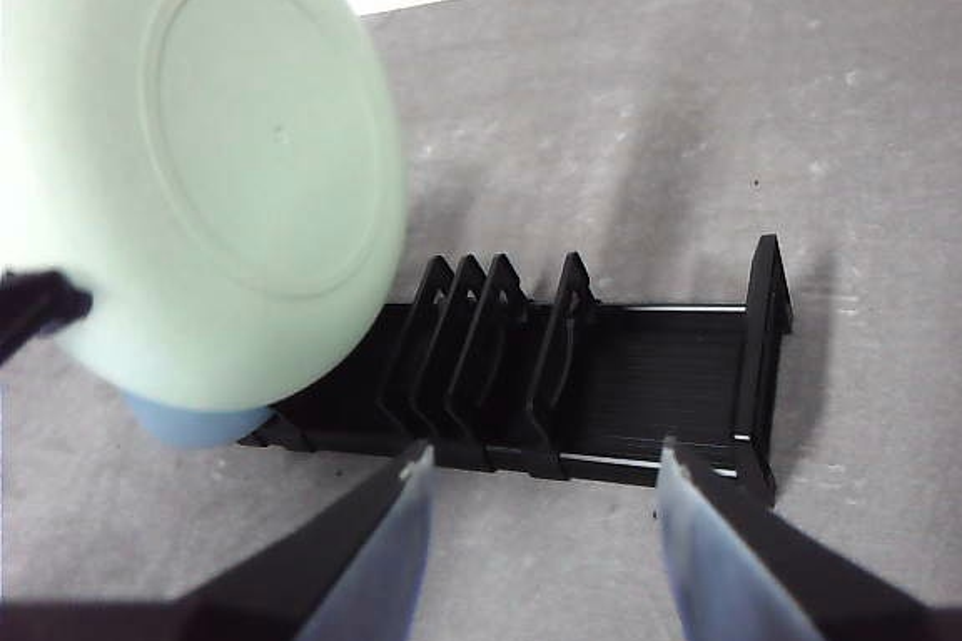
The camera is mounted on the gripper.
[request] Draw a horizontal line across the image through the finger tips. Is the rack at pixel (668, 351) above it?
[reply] Yes.
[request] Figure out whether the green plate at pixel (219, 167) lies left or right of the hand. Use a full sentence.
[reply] Relative to the gripper, the green plate at pixel (219, 167) is on the left.
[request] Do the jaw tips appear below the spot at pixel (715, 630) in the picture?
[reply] No.
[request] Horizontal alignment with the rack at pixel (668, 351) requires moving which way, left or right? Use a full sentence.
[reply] To reach the rack at pixel (668, 351), the hand has to go right.
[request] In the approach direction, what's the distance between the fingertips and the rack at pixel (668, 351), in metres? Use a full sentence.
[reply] The approach depth from the fingertips to the rack at pixel (668, 351) is about 0.315 metres.
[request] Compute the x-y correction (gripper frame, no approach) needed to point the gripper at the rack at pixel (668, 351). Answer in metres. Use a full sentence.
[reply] Aligning the claw with the rack at pixel (668, 351) in gripper coordinates takes 0.074 metres right and 0.115 metres down.
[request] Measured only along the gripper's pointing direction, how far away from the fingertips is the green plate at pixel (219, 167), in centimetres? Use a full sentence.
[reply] The gripper's remaining advance to be level with the green plate at pixel (219, 167) is 19.2 centimetres.
